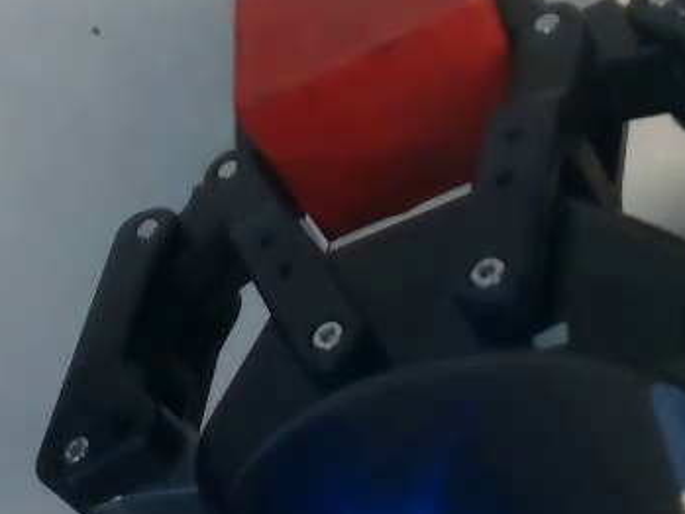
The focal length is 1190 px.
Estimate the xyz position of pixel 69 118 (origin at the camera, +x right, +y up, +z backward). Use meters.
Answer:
(-0.088, 0.045, -0.378)

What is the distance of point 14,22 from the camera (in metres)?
0.356

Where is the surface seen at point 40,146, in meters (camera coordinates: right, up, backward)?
(-0.099, 0.036, -0.385)

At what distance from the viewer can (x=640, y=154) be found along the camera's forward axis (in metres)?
0.383

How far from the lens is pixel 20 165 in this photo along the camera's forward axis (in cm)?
39.0

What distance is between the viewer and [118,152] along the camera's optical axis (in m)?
0.386

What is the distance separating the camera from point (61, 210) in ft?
1.318

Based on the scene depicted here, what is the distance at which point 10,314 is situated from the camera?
432 millimetres

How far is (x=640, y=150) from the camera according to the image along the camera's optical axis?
0.382 metres

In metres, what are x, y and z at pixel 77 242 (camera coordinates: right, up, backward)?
(-0.092, 0.005, -0.410)

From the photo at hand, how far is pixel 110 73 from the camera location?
367 millimetres

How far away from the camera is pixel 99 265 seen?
1.366ft
